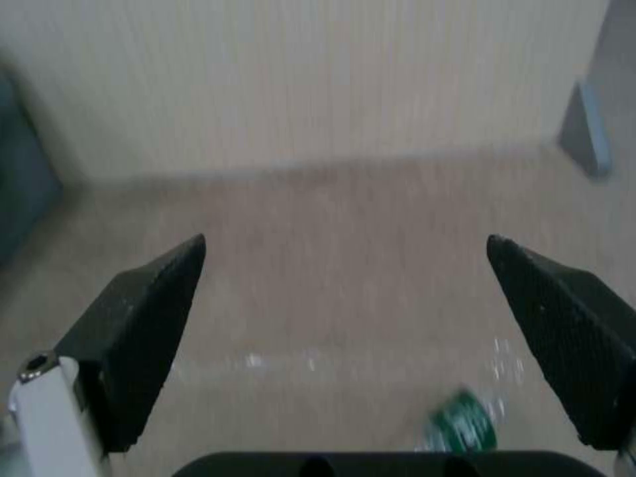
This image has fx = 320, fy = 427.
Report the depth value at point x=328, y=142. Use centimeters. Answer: 73.0 centimeters
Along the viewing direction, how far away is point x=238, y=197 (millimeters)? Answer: 603 millimeters
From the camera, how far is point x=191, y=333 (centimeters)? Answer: 44.5 centimeters
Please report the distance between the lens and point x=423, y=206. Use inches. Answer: 22.0 inches
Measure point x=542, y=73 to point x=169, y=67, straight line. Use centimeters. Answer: 77.2 centimeters
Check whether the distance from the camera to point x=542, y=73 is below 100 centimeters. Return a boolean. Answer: true
